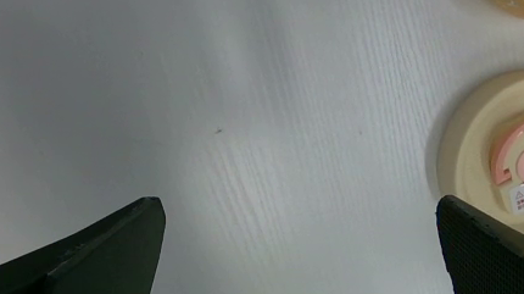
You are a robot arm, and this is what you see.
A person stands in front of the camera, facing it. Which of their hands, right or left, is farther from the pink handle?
right

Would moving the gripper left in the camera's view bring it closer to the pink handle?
no

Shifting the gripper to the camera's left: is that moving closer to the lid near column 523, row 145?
no

